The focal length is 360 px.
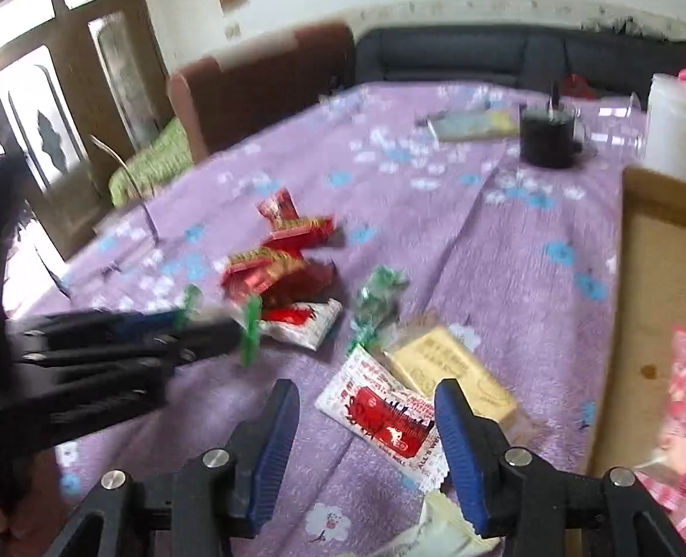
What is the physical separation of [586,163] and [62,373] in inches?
16.86

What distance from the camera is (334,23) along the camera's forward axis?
1.555 meters

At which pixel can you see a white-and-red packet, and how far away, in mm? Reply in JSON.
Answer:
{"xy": [387, 420], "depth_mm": 145}

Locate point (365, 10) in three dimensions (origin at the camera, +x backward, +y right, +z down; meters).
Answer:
(-1.495, 0.092, -1.396)

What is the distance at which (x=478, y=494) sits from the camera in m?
0.065

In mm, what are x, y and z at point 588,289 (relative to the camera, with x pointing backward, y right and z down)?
(-183, 149, 6)

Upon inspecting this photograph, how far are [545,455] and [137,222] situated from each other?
1.571 ft

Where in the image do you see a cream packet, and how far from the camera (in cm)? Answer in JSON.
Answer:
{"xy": [411, 550], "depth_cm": 9.9}

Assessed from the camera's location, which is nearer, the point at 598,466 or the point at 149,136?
the point at 598,466

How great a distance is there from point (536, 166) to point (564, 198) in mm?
69

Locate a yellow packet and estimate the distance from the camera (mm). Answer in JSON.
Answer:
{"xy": [452, 368], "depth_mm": 164}

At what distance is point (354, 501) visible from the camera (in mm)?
134

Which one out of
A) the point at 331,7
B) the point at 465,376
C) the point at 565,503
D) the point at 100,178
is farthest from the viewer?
the point at 100,178

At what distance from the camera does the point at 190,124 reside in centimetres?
125.7

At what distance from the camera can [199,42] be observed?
2.290 metres

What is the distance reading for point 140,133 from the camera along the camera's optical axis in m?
2.685

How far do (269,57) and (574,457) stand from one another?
1.626 m

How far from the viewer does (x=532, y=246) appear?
0.726 feet

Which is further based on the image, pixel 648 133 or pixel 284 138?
pixel 284 138

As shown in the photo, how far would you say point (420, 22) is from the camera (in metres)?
1.384
